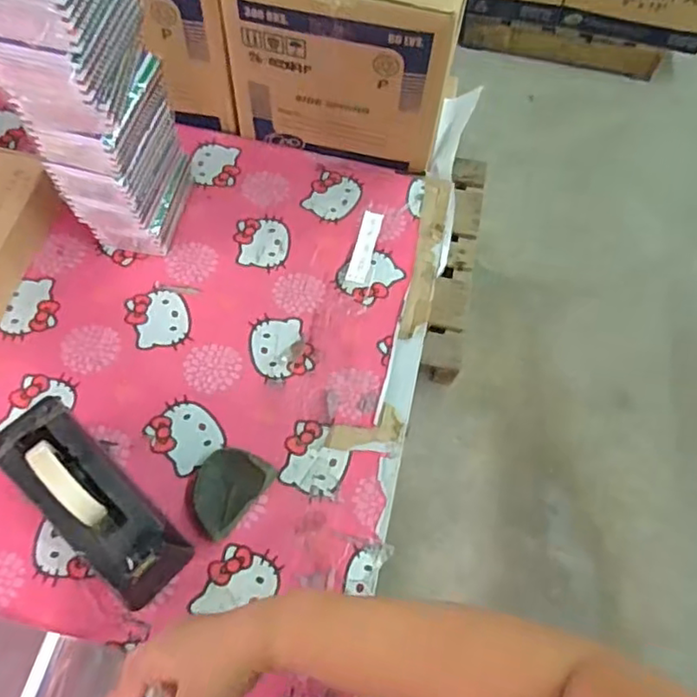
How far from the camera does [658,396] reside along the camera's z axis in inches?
56.46

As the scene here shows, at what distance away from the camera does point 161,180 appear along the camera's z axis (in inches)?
29.28

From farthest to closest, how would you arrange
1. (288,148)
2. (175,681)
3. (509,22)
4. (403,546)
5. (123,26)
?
1. (509,22)
2. (403,546)
3. (288,148)
4. (123,26)
5. (175,681)

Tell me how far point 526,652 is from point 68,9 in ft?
1.81

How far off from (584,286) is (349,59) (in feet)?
3.23

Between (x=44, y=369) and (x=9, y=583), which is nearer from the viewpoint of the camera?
(x=9, y=583)

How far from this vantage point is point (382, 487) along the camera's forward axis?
685mm

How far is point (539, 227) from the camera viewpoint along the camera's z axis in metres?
1.62

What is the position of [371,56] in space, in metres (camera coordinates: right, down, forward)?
(0.027, -0.350, 0.713)

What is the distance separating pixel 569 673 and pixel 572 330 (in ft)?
4.01

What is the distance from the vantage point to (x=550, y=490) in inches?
55.74

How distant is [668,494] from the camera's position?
138.2 centimetres

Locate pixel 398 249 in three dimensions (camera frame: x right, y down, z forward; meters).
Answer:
(0.067, -0.133, 0.819)

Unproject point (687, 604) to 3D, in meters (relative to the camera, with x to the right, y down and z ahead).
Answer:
(0.695, 0.521, 1.301)

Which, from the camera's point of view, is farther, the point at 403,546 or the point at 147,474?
the point at 403,546

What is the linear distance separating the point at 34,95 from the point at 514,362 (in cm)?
119.1

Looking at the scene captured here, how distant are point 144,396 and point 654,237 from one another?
1504 mm

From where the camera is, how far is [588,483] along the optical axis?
56.48 inches

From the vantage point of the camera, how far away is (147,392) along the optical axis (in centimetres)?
72.2

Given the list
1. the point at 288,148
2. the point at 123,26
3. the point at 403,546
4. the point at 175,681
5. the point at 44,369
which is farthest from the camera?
the point at 403,546

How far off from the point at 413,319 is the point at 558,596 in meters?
0.83

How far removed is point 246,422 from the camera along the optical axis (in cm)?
71.3

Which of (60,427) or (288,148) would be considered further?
(288,148)
